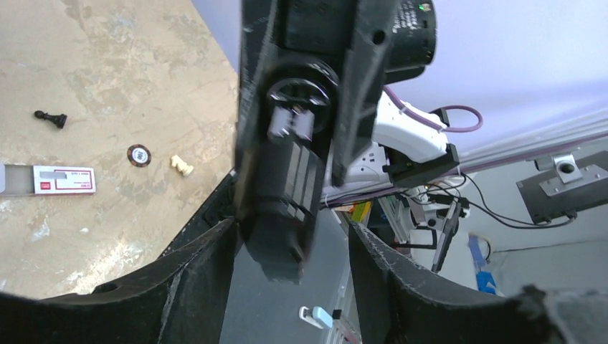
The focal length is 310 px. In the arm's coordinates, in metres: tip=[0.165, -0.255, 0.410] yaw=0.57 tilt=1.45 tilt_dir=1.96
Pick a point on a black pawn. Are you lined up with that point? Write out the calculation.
Black pawn: pixel (57, 120)
Going straight down, the gripper lands at: (7, 295)
Gap right in the image ~ -0.036 m (measured parallel to the ground, though from here the point appears right of the landing spot)
Gap up in the image ~ 0.218 m
Image right, in the arm's axes = (cos(yaw), sin(yaw)) = (cos(0.57), sin(0.57)) = (0.842, 0.540)
Image up, in the arm's axes = (-sin(yaw), cos(yaw)) = (-0.540, 0.842)
Move = gap right * image right + gap up * image up = -0.036 * (0.842, 0.540) + 0.218 * (-0.540, 0.842) = (-0.148, 0.164) m
Target = tip + move = (0.165, -0.255) + (-0.148, 0.164) = (0.017, -0.091) m
Distance to move = sqrt((-0.148)**2 + 0.164**2) = 0.221 m
Lined up (within 0.02 m)? 0.221 >= 0.02, so no
